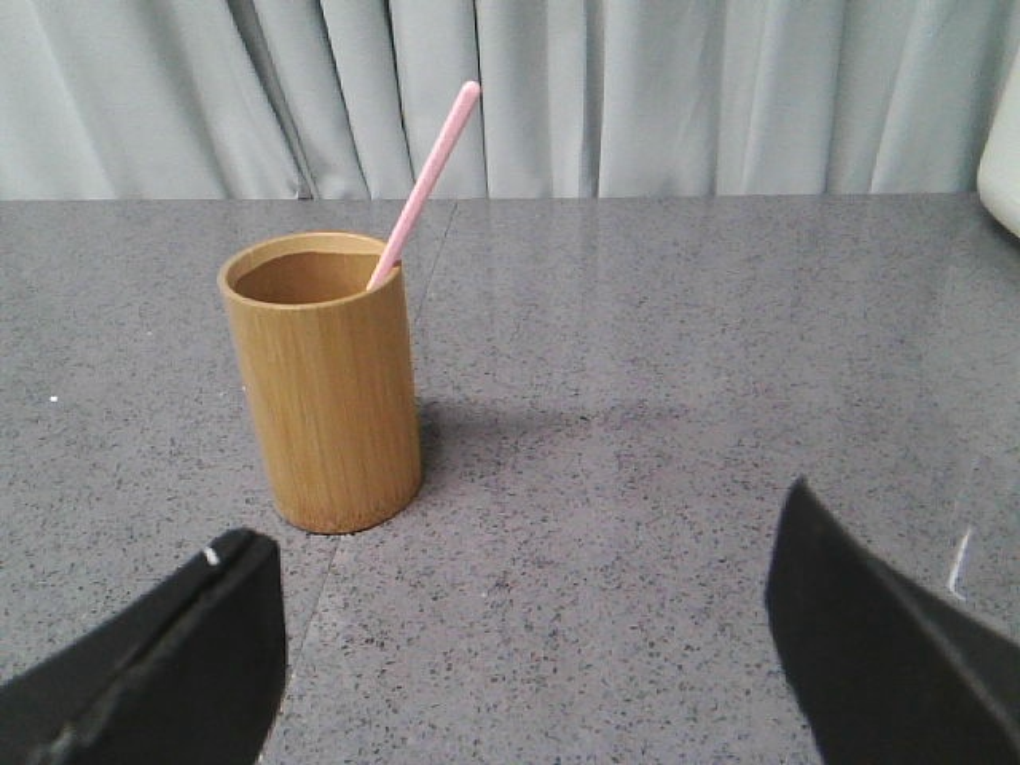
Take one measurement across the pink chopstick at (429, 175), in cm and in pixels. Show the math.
True size ~ 10.0 cm
Opposite edges: (375, 289), (475, 82)
Size in pixels = sqrt((475 - 375)**2 + (289 - 82)**2) = 230 px
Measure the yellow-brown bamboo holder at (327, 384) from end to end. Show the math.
True size ~ 15.0 cm
Opposite edges: (299, 235), (370, 526)
Size in pixels = sqrt((370 - 299)**2 + (526 - 235)**2) = 300 px
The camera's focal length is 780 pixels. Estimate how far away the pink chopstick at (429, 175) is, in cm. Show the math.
Distance = focal length * true size / size in pixels = 780 * 10.0 / 230 = 33.9 cm
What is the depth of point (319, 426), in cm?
36.1
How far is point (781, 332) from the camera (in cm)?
54.8
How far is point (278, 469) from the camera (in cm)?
38.4
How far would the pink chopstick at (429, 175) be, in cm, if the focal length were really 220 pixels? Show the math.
Distance = focal length * true size / size in pixels = 220 * 10.0 / 230 = 9.6 cm
